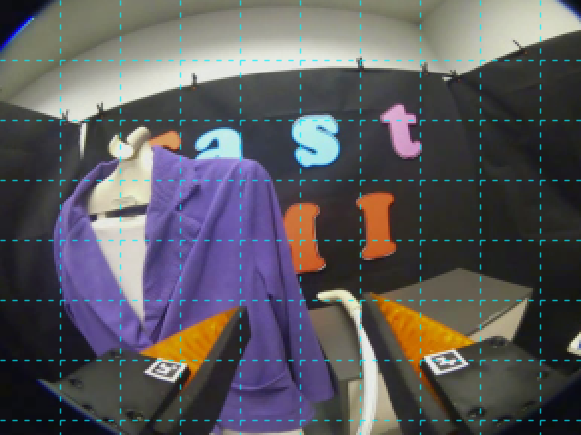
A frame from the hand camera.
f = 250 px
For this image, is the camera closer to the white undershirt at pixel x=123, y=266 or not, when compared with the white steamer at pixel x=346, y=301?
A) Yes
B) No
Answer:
A) Yes
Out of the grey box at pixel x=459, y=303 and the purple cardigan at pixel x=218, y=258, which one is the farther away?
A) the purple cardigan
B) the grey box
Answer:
B) the grey box
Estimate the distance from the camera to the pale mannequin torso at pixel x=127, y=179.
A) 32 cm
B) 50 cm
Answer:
A) 32 cm
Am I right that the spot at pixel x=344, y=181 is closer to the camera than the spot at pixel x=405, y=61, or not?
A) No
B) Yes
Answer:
B) Yes
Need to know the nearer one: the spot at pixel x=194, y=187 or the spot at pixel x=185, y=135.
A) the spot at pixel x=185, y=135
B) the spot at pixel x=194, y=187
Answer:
B) the spot at pixel x=194, y=187
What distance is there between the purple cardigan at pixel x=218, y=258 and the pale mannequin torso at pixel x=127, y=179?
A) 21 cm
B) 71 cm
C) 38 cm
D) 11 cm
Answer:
A) 21 cm
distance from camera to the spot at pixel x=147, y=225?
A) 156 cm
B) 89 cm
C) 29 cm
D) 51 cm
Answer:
C) 29 cm
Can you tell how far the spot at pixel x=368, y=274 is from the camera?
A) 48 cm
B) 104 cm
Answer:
B) 104 cm
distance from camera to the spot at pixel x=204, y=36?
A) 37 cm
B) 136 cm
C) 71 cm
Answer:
B) 136 cm
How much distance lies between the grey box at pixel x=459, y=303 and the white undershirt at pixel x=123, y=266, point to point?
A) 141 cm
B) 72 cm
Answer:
B) 72 cm
